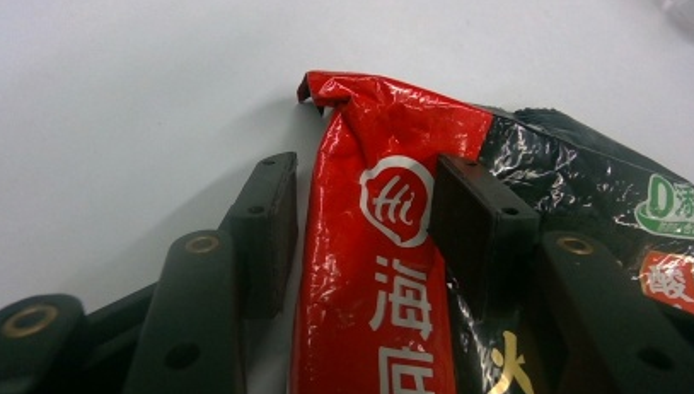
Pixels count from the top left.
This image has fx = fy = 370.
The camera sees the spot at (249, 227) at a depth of 0.07 m.
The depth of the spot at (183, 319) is 0.05 m.
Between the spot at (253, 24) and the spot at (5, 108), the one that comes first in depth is the spot at (5, 108).
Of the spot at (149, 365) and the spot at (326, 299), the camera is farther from the spot at (326, 299).
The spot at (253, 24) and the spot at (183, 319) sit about 0.11 m from each other.
